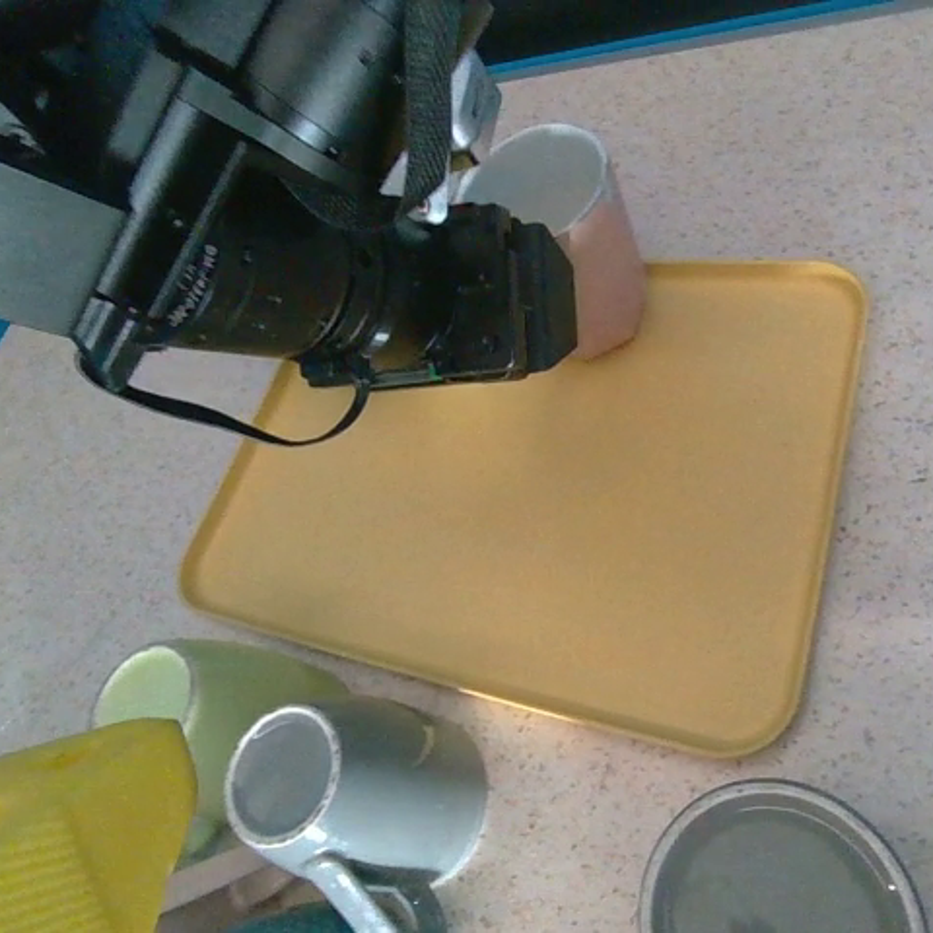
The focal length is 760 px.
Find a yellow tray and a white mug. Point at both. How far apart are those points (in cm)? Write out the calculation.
Yellow tray: pixel (586, 543), depth ≈ 39.8 cm
White mug: pixel (362, 792), depth ≈ 28.6 cm
Offset in the image plane ≈ 12.2 cm
Depth offset = 39.8 - 28.6 = 11.2 cm
Straight-line distance = sqrt(offset in the image plane^2 + depth offset^2) = sqrt(12.2^2 + 11.2^2) = 16.6 cm
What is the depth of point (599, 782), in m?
0.343
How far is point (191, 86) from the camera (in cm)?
16.4
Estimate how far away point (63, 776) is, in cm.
7.5
